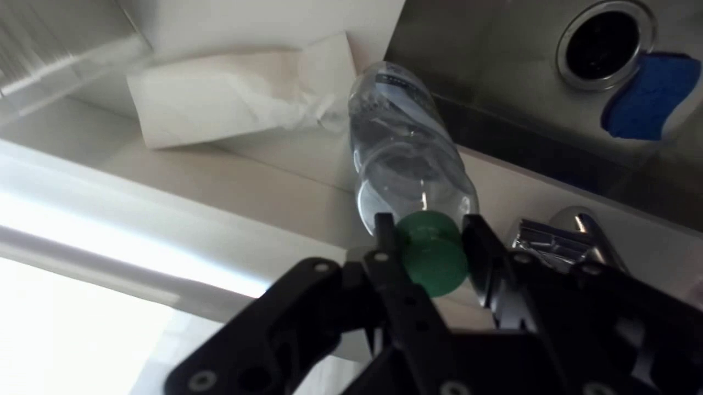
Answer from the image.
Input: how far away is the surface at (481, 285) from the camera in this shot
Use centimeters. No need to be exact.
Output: Roughly 14 centimeters.
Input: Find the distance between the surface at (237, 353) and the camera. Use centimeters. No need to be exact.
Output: Looks like 9 centimeters.
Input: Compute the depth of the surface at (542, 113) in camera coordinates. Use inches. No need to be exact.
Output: Depth: 23 inches.
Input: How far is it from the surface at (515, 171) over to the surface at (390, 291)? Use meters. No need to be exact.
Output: About 0.39 meters.
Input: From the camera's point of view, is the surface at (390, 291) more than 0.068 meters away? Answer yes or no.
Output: Yes.
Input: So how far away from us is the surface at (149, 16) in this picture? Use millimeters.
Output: That's 391 millimeters.
